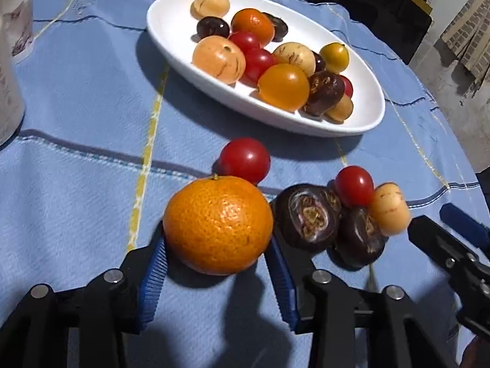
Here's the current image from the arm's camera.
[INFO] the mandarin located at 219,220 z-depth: 9cm
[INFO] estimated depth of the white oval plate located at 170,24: 22cm
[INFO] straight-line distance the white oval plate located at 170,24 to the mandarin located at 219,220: 21cm
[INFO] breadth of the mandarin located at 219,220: 4cm
